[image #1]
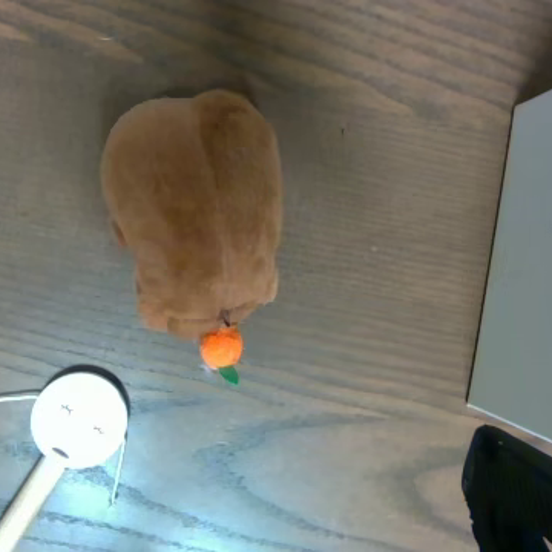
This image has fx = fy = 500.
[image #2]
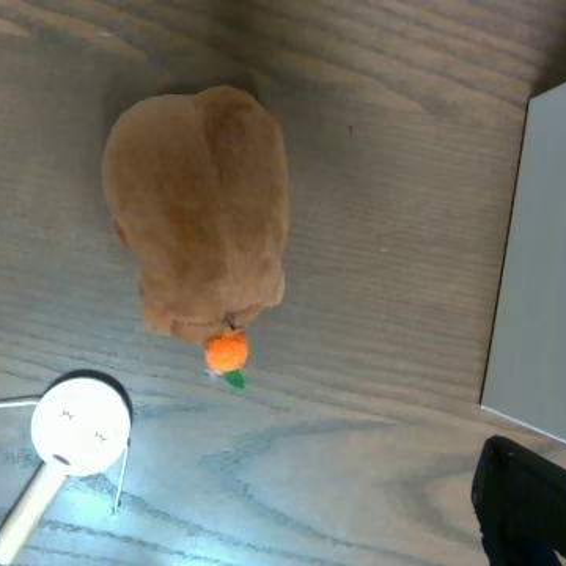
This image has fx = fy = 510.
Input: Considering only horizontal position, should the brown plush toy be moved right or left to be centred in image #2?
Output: Right
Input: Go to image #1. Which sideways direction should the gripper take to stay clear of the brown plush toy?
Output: Right
